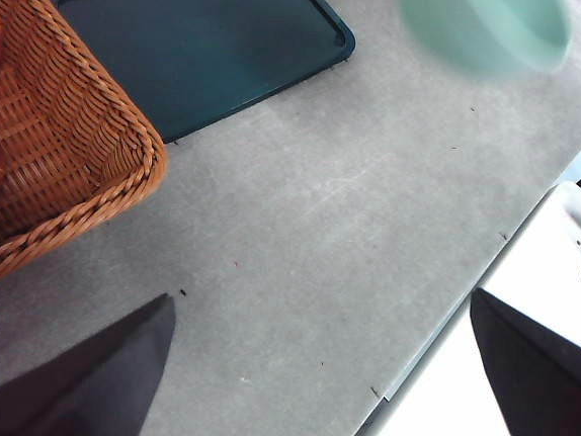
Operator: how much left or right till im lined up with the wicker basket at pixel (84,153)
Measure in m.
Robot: Left: 0.168 meters.
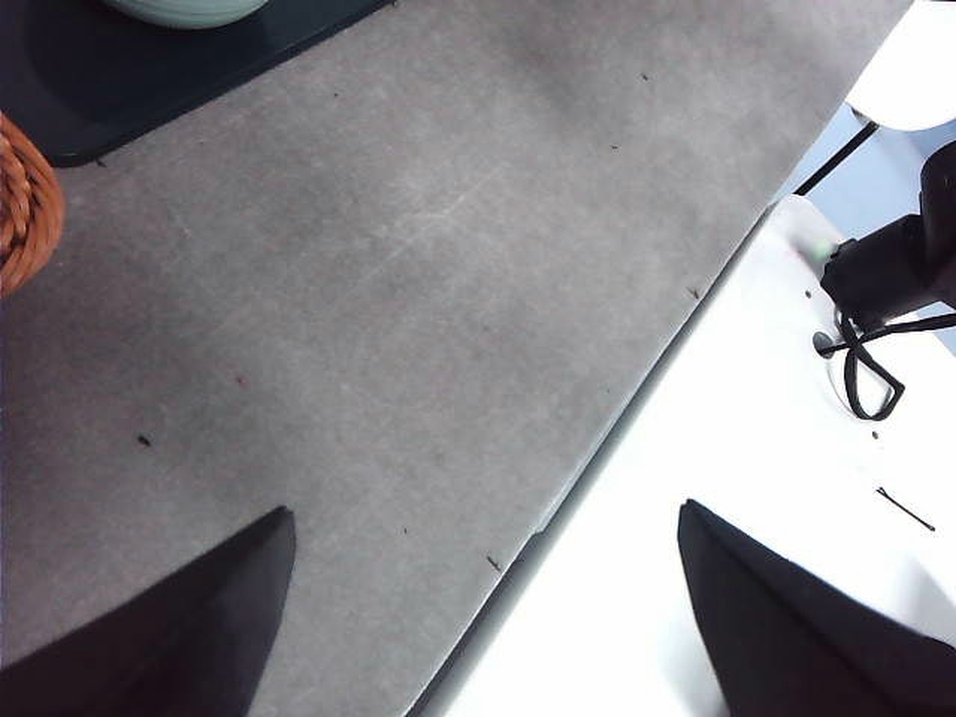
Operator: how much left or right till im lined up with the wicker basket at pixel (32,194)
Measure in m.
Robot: Left: 0.147 meters.
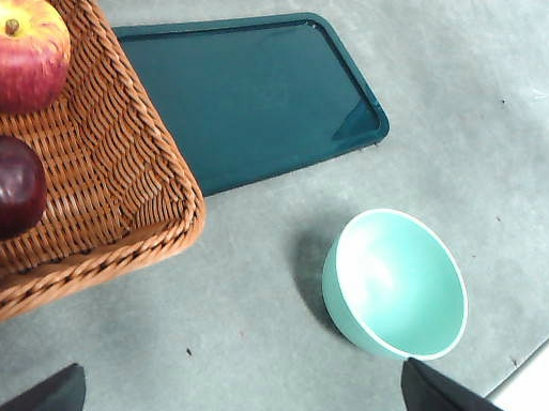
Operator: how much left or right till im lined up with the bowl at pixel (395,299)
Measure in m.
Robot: Right: 0.131 meters.
